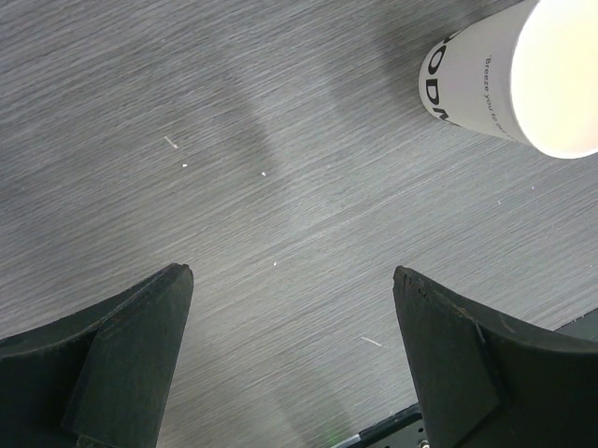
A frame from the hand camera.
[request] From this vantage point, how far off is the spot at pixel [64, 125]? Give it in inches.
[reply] 9.1 in
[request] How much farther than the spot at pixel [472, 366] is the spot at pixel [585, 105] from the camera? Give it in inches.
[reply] 3.8 in
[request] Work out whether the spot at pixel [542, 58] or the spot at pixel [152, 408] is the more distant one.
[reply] the spot at pixel [542, 58]
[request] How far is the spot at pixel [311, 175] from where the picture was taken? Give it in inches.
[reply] 10.9 in
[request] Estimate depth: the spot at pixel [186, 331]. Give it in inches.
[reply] 11.7 in
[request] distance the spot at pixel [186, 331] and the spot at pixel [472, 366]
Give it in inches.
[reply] 10.1 in
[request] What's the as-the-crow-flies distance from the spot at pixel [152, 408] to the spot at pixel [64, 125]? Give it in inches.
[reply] 7.9 in
